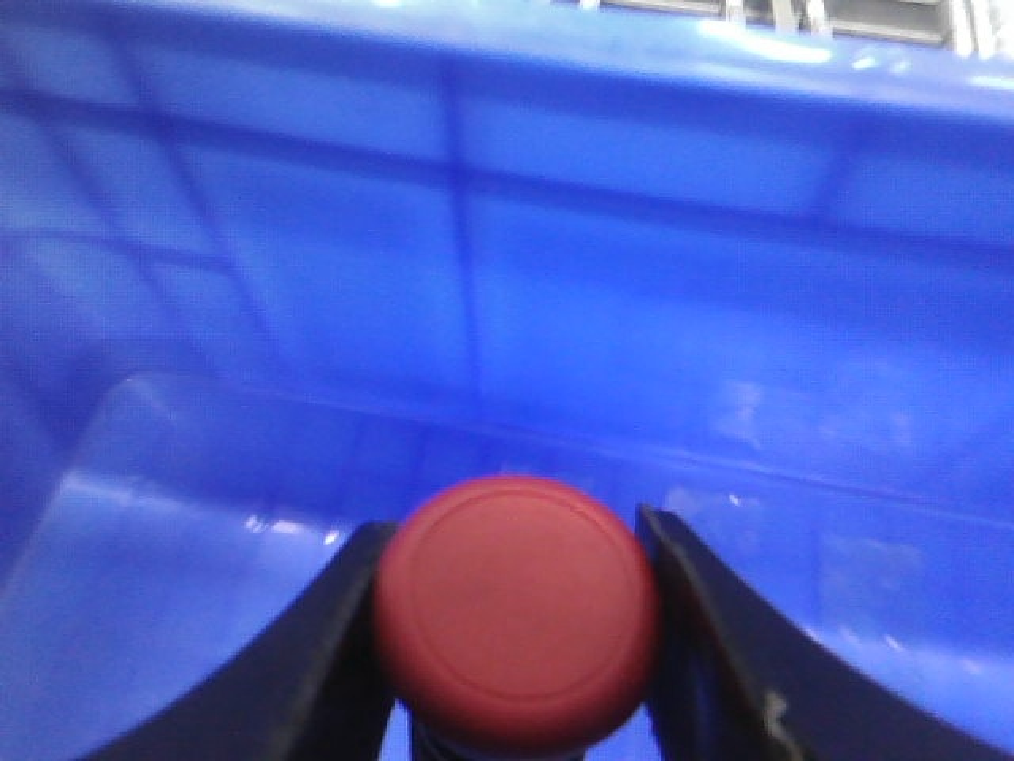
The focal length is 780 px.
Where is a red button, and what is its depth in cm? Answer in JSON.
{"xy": [515, 611], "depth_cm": 9.4}
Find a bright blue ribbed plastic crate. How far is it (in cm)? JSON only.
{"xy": [343, 260], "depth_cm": 19.6}
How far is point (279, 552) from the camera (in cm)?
25.1
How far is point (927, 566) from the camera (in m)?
0.250
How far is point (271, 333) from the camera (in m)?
0.238
